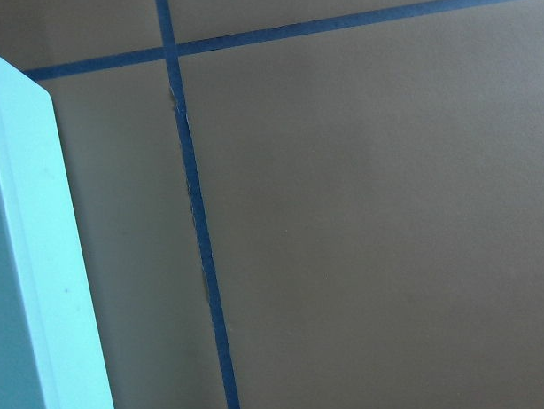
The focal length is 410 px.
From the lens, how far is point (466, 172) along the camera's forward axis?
340mm

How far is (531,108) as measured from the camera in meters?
0.339

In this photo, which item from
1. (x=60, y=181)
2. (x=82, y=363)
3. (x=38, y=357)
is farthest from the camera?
(x=60, y=181)

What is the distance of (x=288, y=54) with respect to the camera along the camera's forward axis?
13.25 inches

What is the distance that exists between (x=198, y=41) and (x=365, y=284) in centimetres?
24.3

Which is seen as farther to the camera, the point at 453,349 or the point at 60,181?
the point at 453,349

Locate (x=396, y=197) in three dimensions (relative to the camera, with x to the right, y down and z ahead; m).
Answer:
(0.103, -0.006, 0.340)

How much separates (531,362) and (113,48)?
43.3cm

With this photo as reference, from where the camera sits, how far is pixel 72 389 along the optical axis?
270mm

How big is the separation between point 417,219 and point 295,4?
0.204 metres

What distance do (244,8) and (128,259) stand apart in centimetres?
22.7

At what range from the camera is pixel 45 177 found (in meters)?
0.291

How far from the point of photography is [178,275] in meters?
0.337

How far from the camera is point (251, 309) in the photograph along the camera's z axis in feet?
1.110

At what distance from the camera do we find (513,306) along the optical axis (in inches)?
13.44

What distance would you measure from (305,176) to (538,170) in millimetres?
195

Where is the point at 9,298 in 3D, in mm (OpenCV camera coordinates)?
(-148, 53, 231)

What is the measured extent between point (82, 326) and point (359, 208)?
23.3cm

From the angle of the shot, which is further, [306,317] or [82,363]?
[306,317]

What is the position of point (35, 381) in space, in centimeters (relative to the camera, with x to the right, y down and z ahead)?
(-13.4, 10.0, 23.4)

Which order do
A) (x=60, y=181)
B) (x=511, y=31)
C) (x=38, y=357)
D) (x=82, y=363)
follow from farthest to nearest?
(x=511, y=31) > (x=60, y=181) > (x=82, y=363) > (x=38, y=357)

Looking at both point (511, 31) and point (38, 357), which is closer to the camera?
point (38, 357)

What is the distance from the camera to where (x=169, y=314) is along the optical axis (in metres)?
0.337
